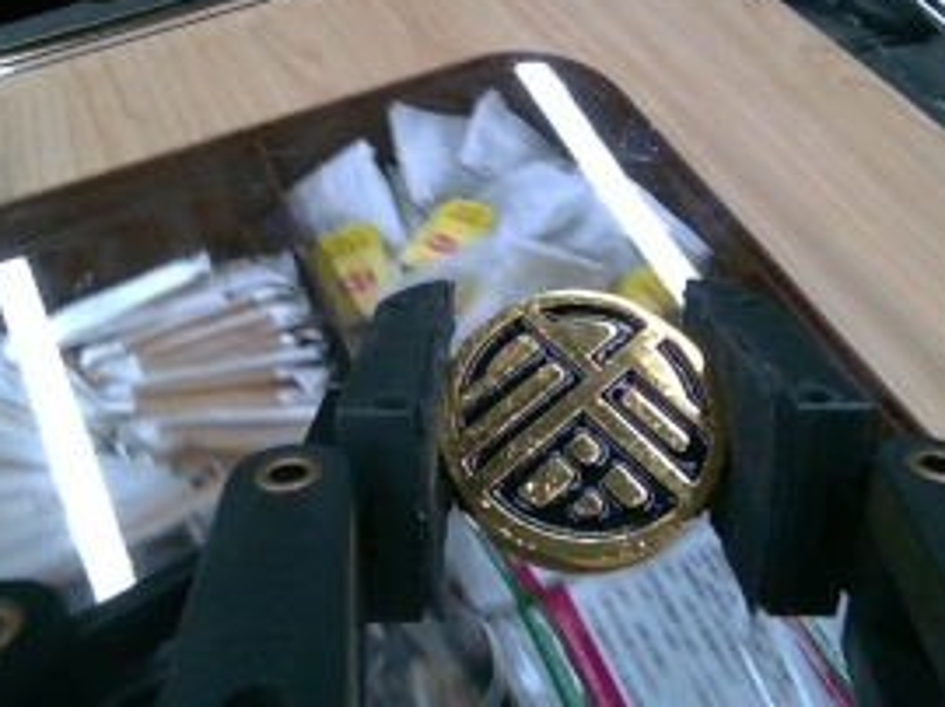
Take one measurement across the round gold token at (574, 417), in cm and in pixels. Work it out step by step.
Physical size ≈ 3.4 cm
Edge pixels: (541, 295), (615, 565)
Size in the image = √((615 − 541)² + (565 − 295)²) = 280 px
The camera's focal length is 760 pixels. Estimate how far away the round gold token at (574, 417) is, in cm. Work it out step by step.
Distance = focal length × physical size / size in the image = 760 × 3.4 / 280 = 9.2 cm
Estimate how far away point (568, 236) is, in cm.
26.0
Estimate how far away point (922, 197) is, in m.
0.340
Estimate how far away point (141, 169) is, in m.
0.259
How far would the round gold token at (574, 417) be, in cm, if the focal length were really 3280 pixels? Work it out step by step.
Distance = focal length × physical size / size in the image = 3280 × 3.4 / 280 = 39.8 cm
